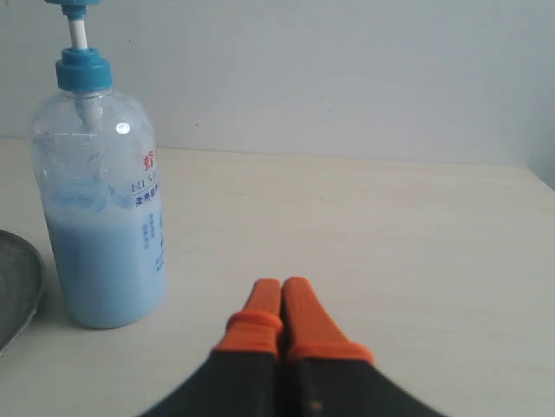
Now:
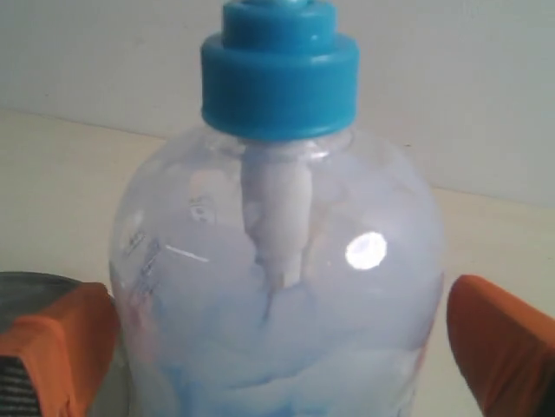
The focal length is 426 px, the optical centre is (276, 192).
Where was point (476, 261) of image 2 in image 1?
[239, 183]
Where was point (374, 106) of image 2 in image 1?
[171, 97]
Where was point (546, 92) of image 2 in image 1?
[267, 83]
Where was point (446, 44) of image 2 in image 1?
[207, 56]
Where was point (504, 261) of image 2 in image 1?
[254, 182]
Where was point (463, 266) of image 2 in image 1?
[231, 186]
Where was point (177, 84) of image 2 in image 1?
[14, 89]
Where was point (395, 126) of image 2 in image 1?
[187, 110]
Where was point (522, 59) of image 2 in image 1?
[250, 64]
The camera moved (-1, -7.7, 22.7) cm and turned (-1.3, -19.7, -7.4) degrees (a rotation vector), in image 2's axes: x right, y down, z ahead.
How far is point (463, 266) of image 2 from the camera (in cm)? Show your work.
In image 1: (231, 186)
Lens distortion: small
Without the rotation = (231, 186) rotated by (1.3, 19.7, 7.4) degrees = (381, 180)
Parallax in y = 180 − 266 = -86 px
Pixels from centre = 180 − 192 = -12 px
Depth = (focal length × move down − pixels from centre × move ahead) / parallax = (426 × (-7.7) − (-12) × 22.7) / (-86) = (-3280.2 − (-272.4)) / (-86) = -3007.8 / (-86) = 35.0 cm
